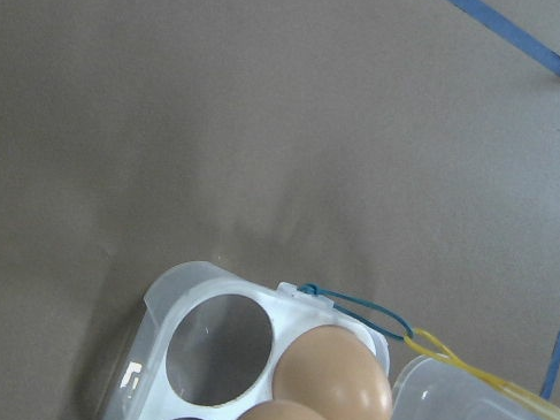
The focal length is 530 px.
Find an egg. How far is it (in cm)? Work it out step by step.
Location: (327, 371)
Opposite edges: (288, 349), (390, 413)
Apparent span = √((390 − 288)² + (413 − 349)²) = 120 px
Real span ≈ 4.2 cm
Distance from the camera = focal length × real span ÷ apparent span = 530 × 4.2 ÷ 120 = 18.6 cm
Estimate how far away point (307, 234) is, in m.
0.25
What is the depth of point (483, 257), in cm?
30.0
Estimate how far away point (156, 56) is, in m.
0.21
